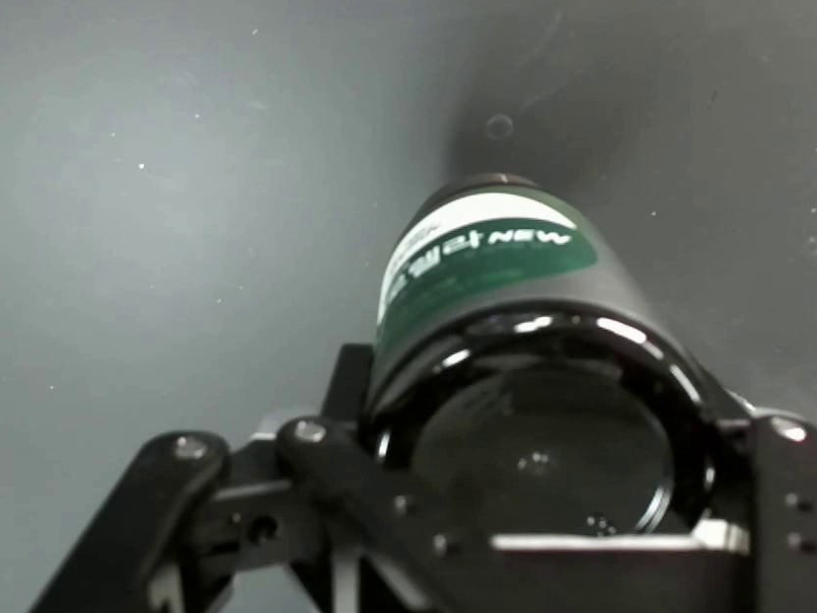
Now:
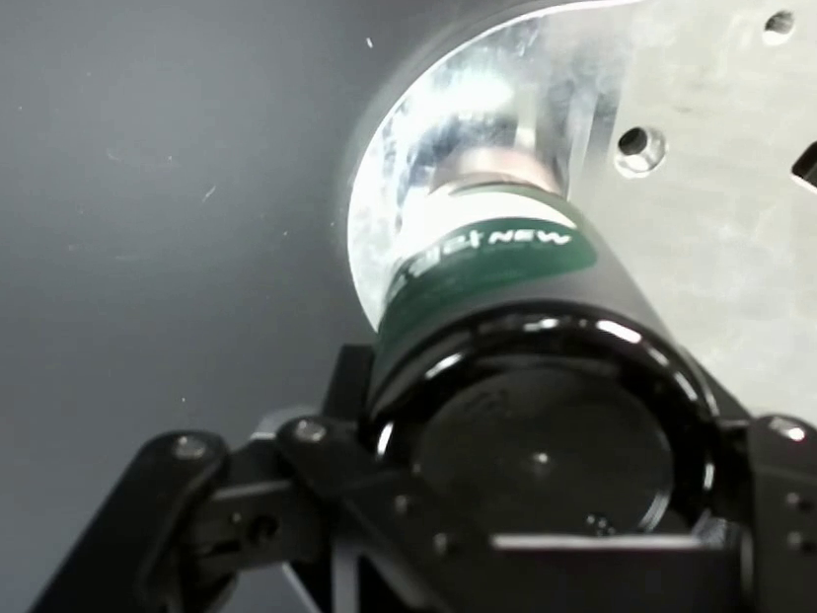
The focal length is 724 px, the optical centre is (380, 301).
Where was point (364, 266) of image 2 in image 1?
hidden
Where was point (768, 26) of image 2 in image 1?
hidden
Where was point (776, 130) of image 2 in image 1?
hidden
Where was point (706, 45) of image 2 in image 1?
hidden
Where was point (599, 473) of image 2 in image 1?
moved
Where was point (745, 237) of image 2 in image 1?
hidden
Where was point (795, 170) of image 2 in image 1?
hidden
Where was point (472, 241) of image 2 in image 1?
moved
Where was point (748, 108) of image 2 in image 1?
hidden
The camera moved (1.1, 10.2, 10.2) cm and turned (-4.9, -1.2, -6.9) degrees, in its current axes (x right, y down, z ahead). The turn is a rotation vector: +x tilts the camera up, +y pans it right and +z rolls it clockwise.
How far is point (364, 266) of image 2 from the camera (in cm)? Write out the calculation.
Same point in image 1: hidden, so can't triangulate
Estimated depth: about 25.5 cm
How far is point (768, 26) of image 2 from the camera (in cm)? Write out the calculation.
Same point in image 1: hidden, so can't triangulate
Estimated depth: about 19.6 cm
